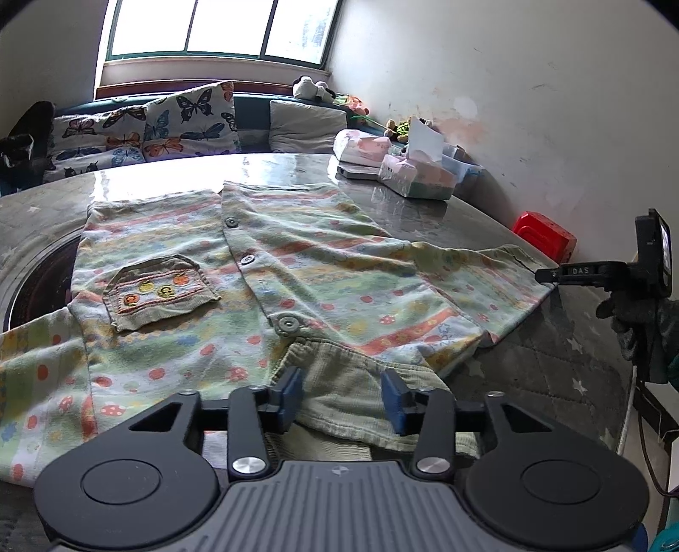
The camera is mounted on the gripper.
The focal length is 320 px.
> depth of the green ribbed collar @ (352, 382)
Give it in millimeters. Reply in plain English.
The green ribbed collar @ (352, 382) has a depth from the camera of 170 millimeters.
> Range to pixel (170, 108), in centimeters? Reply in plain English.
Pixel (170, 108) has a depth from the camera of 133.4 centimeters.
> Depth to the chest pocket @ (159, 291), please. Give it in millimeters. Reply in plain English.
The depth of the chest pocket @ (159, 291) is 206 millimeters.
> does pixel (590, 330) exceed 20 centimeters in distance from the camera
Yes
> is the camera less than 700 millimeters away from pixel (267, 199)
Yes
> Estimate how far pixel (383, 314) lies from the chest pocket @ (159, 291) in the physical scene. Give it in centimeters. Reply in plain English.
In the real scene, the chest pocket @ (159, 291) and pixel (383, 314) are separated by 16.9 centimeters, point to point.
